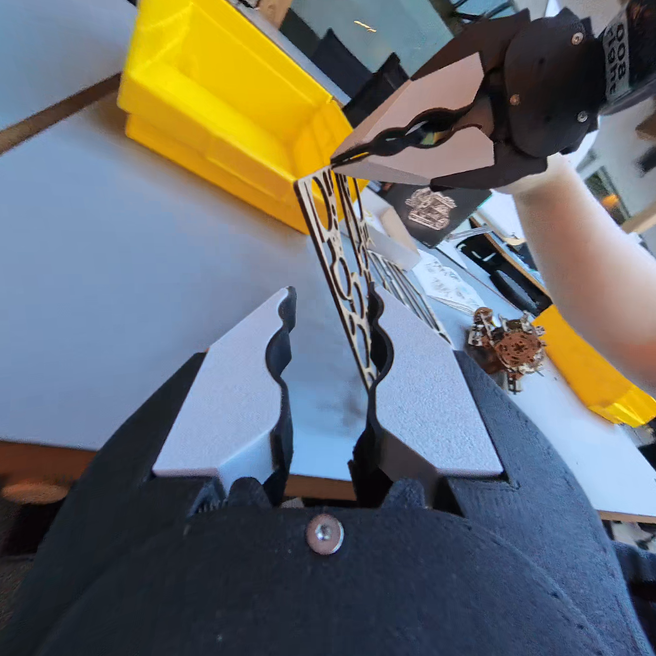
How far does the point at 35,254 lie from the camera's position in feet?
0.512

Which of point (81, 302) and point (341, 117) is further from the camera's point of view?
point (341, 117)

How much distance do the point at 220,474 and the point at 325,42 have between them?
9.272 feet

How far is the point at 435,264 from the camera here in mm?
613

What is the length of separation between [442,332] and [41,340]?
15.84 inches

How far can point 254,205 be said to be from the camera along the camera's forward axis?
1.042 ft

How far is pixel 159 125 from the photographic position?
0.240 meters

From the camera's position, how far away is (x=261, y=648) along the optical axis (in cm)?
4.2

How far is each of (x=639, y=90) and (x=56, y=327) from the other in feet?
0.957

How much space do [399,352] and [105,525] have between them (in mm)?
75

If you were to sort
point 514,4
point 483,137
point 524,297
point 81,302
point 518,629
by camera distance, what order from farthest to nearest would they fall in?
point 514,4
point 524,297
point 483,137
point 81,302
point 518,629

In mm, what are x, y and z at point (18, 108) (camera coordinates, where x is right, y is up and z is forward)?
(-210, 150, 211)

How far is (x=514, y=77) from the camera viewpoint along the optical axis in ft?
0.571

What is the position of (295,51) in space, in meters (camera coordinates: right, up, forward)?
(-0.184, 1.587, 1.725)

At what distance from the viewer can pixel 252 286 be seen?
0.242m

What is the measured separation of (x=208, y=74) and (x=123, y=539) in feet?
1.846

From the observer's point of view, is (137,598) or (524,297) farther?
(524,297)

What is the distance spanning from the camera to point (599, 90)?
0.572 feet

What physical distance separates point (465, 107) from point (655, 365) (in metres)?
0.298

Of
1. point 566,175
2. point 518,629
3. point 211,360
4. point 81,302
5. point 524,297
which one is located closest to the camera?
point 518,629

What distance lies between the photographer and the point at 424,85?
0.179 metres

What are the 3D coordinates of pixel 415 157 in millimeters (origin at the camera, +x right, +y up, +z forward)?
(56, 109, 192)

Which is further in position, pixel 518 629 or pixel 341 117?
pixel 341 117
